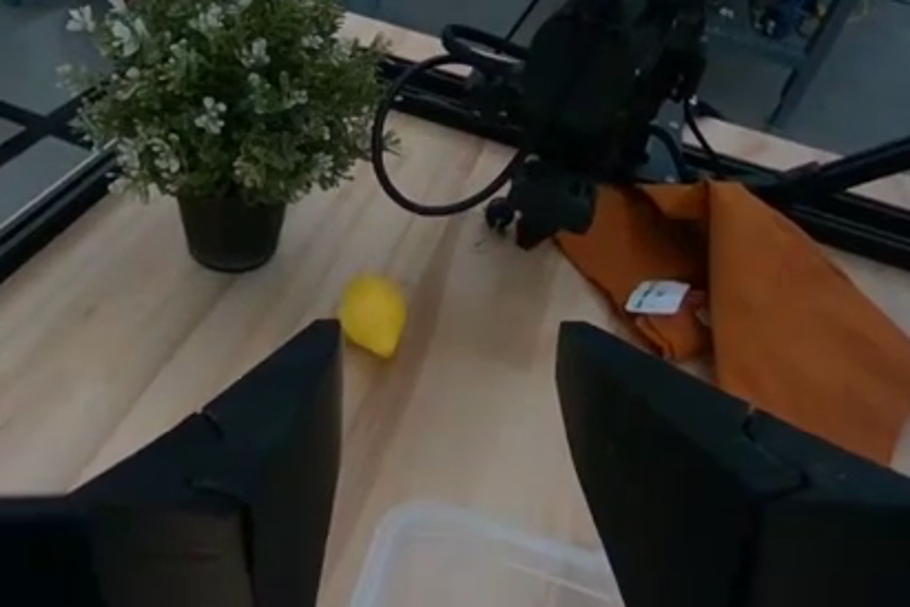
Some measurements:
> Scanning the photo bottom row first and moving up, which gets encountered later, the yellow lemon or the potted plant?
The potted plant
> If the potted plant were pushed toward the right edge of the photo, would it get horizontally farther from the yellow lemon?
No
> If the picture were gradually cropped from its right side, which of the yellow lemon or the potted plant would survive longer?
The potted plant
